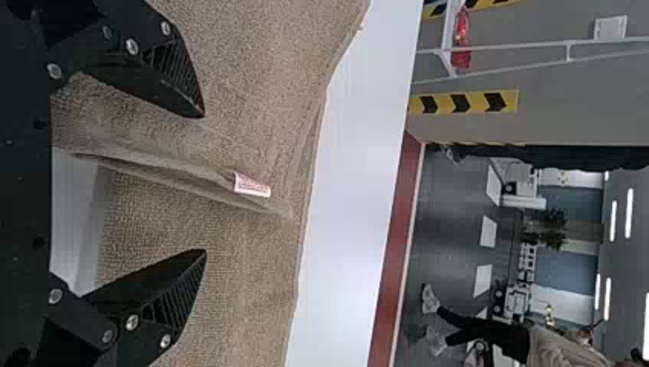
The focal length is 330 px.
Pixel column 95, row 116 has a depth from the camera of 0.5 feet.
Pixel column 556, row 43 has a depth from the camera of 4.8 feet.
Pixel column 453, row 323 has a depth from the camera of 14.1 feet.
Pixel column 184, row 201 has a depth from the camera of 0.7 feet.
Pixel column 92, row 101 has a depth from the camera of 0.5 feet.
Pixel column 453, row 112 has a depth from the camera of 6.7 feet.
From the lens, pixel column 429, row 292 is about 11.9 feet away.
